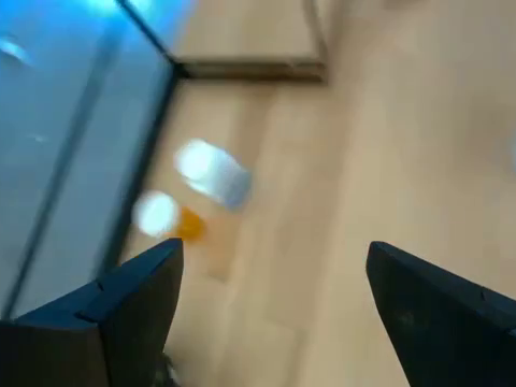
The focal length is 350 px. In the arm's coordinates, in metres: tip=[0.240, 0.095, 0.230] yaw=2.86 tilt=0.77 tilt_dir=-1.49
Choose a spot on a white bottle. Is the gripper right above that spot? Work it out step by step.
White bottle: pixel (212, 171)
Where the gripper would land: (342, 304)
Error right in the picture: about -0.102 m
Error up in the picture: about 0.119 m
Picture right, in the arm's axes = (cos(yaw), sin(yaw)) = (cos(2.86), sin(2.86)) = (-0.961, 0.278)
Picture up, in the arm's axes = (-sin(yaw), cos(yaw)) = (-0.278, -0.961)
Move = error right * picture right + error up * picture up = -0.102 * (-0.961, 0.278) + 0.119 * (-0.278, -0.961) = (0.065, -0.143) m
Target = tip + move = (0.240, 0.095) + (0.065, -0.143) = (0.305, -0.048) m
Length of the move = sqrt(0.065^2 + (-0.143)^2) = 0.157 m
Lined up (within 0.02 m)? 0.157 >= 0.02, so no
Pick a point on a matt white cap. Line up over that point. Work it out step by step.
Matt white cap: pixel (157, 209)
Where the gripper would land: (342, 304)
Error right in the picture: about -0.167 m
Error up in the picture: about 0.093 m
Picture right, in the arm's axes = (cos(yaw), sin(yaw)) = (cos(2.86), sin(2.86)) = (-0.961, 0.278)
Picture up, in the arm's axes = (-sin(yaw), cos(yaw)) = (-0.278, -0.961)
Move = error right * picture right + error up * picture up = -0.167 * (-0.961, 0.278) + 0.093 * (-0.278, -0.961) = (0.135, -0.136) m
Target = tip + move = (0.240, 0.095) + (0.135, -0.136) = (0.375, -0.041) m
Length of the move = sqrt(0.135^2 + (-0.136)^2) = 0.192 m
Lined up before moving (within 0.02 m)? 0.192 >= 0.02, so no
